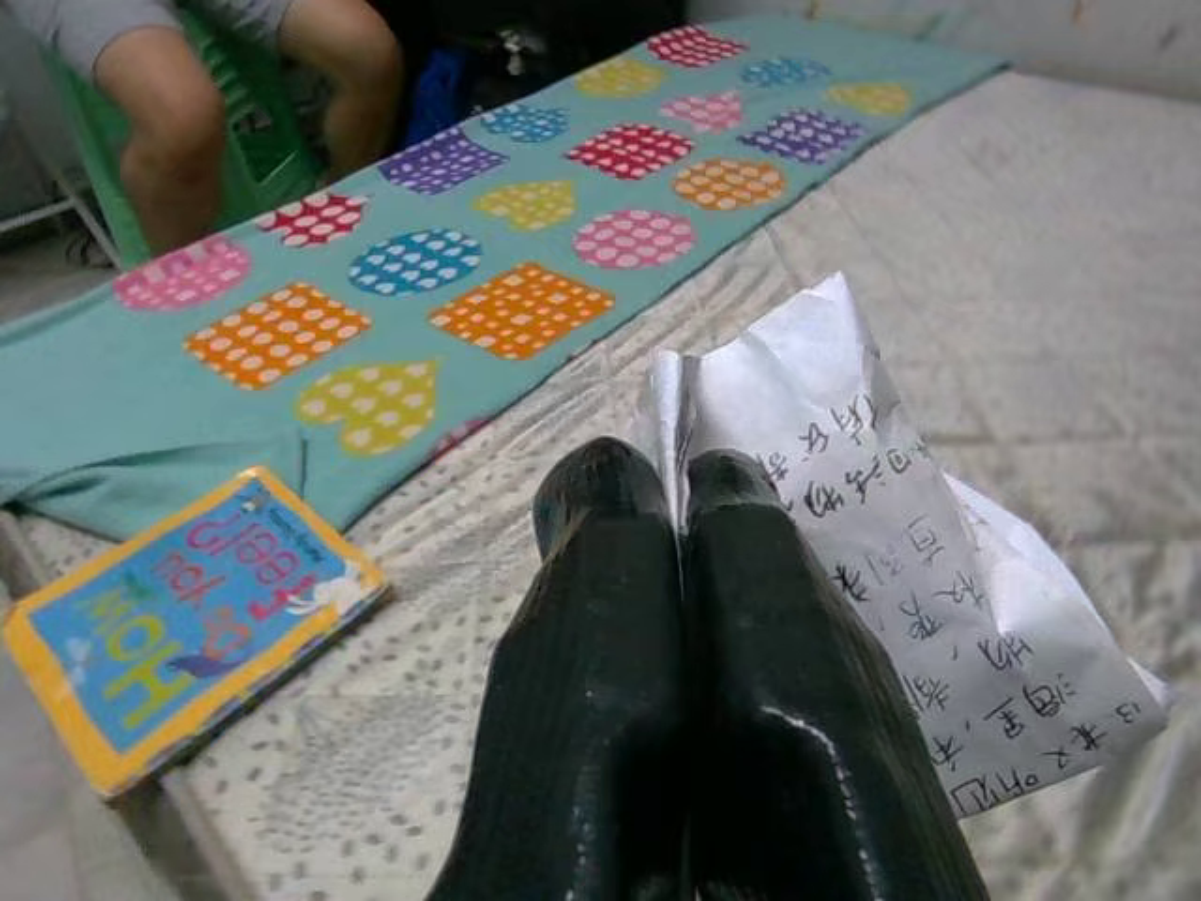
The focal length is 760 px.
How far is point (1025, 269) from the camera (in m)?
0.713
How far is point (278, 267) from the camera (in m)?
0.794
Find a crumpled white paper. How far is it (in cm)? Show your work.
Position in the image: (882, 547)
Edge pixels: (719, 349), (1060, 780)
Apparent size = √((1060 − 719)² + (780 − 349)²) = 550 px
Real size ≈ 7.6 cm
Depth = focal length × real size / apparent size = 760 × 7.6 / 550 = 10.5 cm
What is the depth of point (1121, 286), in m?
0.686
